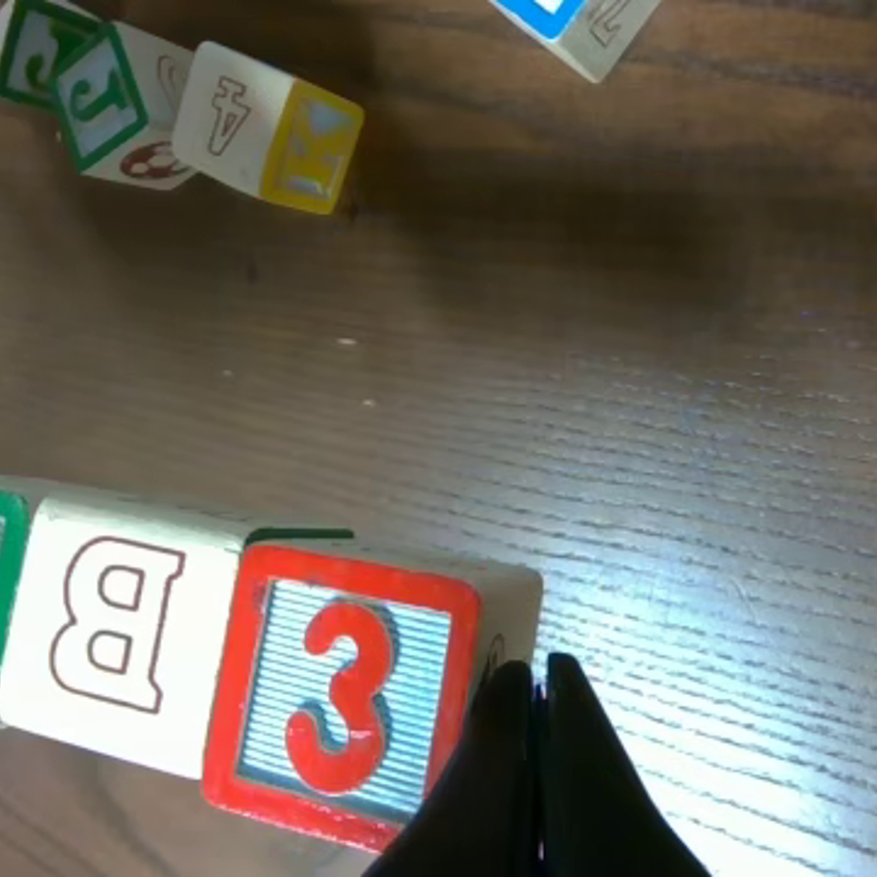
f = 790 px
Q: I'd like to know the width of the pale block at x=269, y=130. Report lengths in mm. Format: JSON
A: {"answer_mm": 29}
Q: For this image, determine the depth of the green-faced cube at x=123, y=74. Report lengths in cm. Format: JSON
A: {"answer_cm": 19.9}
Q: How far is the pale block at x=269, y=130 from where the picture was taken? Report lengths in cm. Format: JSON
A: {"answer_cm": 18.3}
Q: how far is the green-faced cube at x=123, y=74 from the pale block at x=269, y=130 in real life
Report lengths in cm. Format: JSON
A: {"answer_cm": 5.1}
